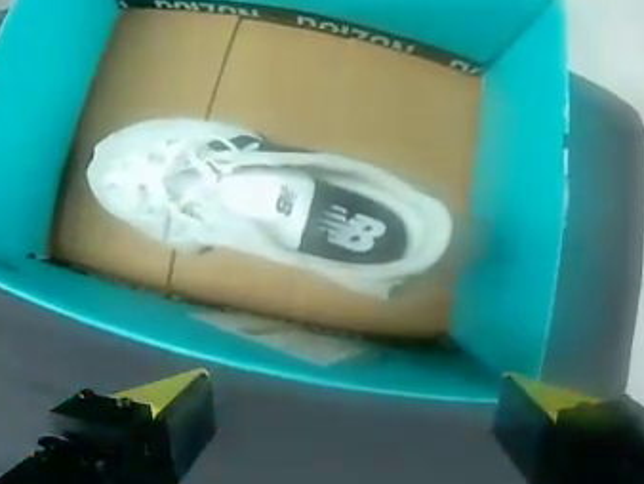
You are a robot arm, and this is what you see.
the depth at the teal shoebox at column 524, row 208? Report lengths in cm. 25.3 centimetres.
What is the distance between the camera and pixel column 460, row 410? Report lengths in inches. 13.8 inches.
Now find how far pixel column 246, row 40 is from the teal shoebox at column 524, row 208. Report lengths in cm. 29.4 centimetres.
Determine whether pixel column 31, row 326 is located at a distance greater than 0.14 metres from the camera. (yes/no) Yes.
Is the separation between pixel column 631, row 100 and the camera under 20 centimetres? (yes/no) No.
